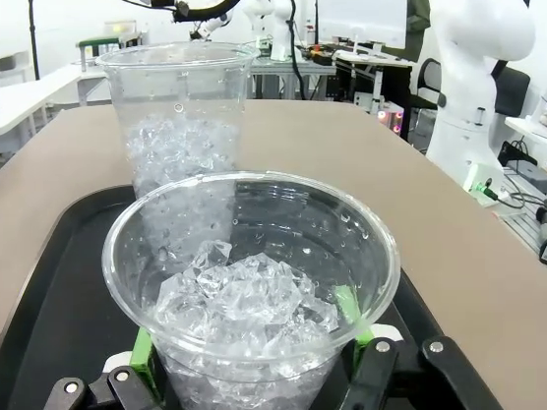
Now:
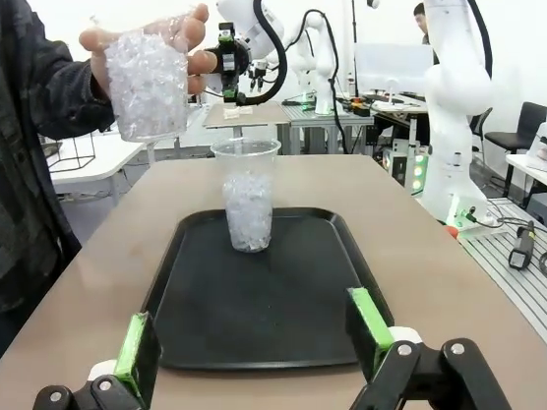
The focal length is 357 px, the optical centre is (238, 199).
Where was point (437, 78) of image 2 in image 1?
[458, 8]
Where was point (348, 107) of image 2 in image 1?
[307, 55]
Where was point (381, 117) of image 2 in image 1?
[342, 68]
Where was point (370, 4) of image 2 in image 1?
out of view
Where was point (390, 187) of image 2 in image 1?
[397, 147]
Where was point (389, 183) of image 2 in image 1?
[394, 141]
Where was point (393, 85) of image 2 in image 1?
[358, 32]
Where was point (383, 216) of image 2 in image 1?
[408, 197]
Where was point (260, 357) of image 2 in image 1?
out of view
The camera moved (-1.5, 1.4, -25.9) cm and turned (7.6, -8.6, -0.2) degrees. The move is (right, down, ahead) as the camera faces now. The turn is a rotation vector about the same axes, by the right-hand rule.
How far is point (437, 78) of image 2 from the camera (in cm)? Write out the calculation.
Match in image 1: (458, 8)
Lens distortion: too large to triangulate
Depth ≈ 68.8 cm
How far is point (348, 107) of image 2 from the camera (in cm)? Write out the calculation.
Match in image 1: (307, 55)
Lens distortion: too large to triangulate
Depth ≈ 245.8 cm
